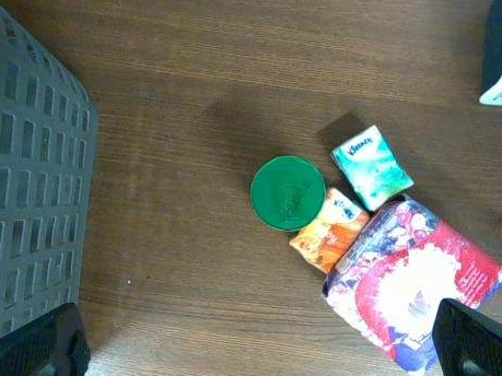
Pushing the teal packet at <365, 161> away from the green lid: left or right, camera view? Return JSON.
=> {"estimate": "right"}
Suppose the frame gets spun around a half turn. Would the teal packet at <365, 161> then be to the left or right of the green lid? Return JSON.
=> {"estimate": "left"}
